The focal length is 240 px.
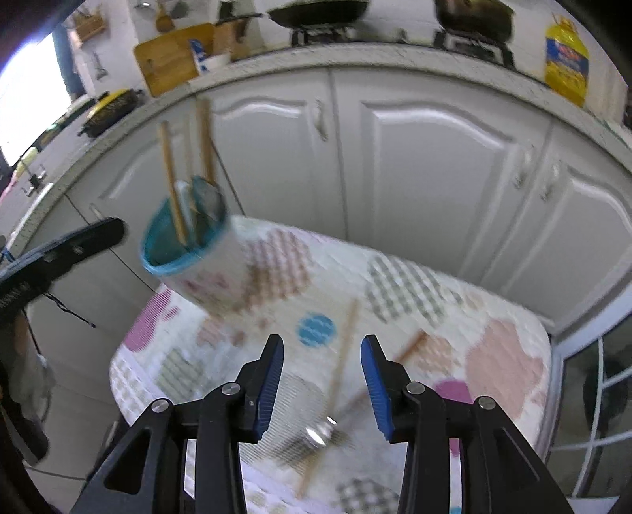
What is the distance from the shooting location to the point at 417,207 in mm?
546

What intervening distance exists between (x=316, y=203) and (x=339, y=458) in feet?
2.16

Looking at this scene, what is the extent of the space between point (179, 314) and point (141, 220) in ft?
1.44

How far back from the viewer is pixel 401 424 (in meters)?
0.06

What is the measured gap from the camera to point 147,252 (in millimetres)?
235

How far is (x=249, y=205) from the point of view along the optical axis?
2.906ft

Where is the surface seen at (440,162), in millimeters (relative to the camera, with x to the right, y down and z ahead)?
(252, -245, 417)

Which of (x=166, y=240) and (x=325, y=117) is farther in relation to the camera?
(x=325, y=117)

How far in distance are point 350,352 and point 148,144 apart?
701mm

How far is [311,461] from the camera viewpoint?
0.19 meters

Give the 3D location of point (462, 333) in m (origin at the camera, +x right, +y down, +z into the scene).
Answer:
(0.168, 0.062, 0.244)

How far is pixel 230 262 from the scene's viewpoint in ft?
0.85

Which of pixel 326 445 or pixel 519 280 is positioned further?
pixel 519 280

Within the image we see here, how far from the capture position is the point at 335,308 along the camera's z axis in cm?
28.9

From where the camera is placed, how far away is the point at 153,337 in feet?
0.98

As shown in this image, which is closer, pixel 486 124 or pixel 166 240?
pixel 166 240

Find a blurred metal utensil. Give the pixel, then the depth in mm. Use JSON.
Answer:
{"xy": [320, 433], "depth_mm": 210}

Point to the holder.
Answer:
[193,248]

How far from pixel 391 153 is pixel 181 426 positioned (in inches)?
21.83

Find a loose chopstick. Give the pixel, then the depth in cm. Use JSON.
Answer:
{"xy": [343, 348], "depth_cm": 26.0}
